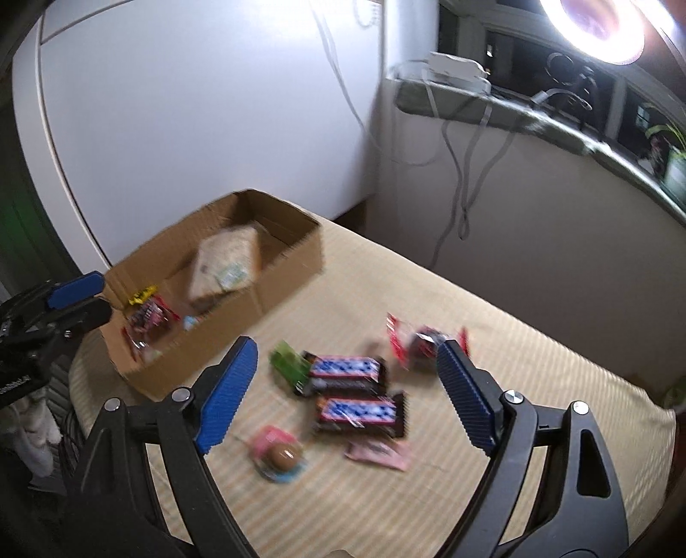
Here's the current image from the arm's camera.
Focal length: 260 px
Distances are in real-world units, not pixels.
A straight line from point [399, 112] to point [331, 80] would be 7 inches long.
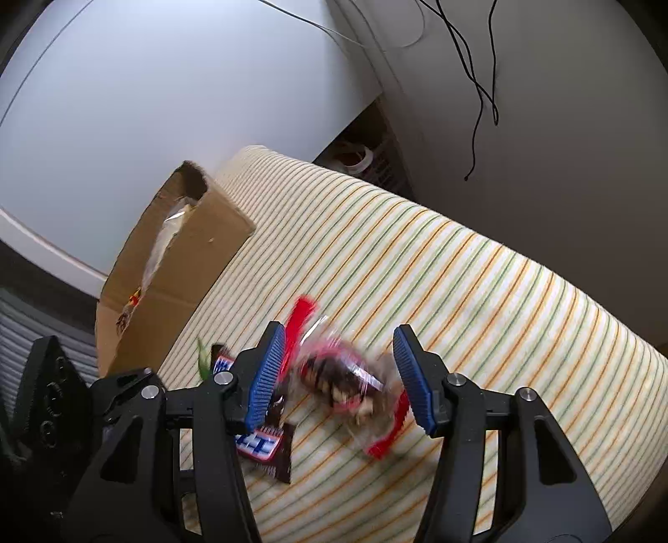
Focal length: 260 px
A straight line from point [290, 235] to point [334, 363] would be 5 inches long.
